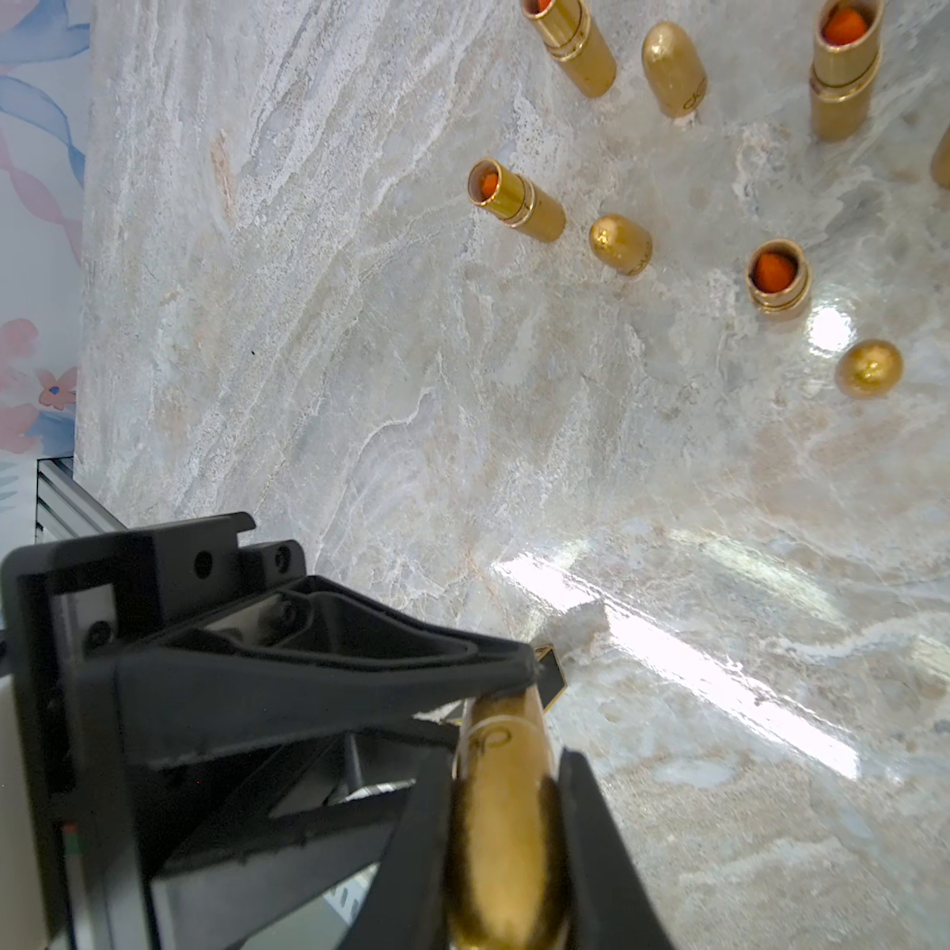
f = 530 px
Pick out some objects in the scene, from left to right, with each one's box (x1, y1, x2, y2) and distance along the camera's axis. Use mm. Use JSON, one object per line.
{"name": "gold lipstick cap", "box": [589, 214, 653, 276], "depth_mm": 213}
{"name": "gold lipstick cap", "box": [642, 21, 708, 119], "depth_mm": 197}
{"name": "gold lipstick cap", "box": [747, 239, 811, 315], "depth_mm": 175}
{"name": "gold lipstick cap", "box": [836, 339, 903, 399], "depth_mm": 171}

